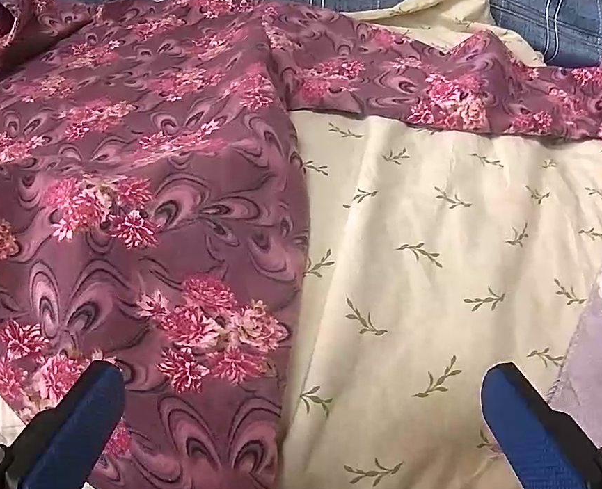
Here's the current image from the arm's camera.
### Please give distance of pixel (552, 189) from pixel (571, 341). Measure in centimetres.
About 12.2 centimetres.

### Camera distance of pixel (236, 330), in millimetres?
About 201 millimetres.

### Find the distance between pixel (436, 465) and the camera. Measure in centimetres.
About 18.4 centimetres.

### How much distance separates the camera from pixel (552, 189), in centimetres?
About 28.2 centimetres.

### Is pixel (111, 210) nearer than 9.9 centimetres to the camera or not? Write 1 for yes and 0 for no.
0

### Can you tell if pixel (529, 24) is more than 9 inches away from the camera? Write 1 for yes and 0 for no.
1

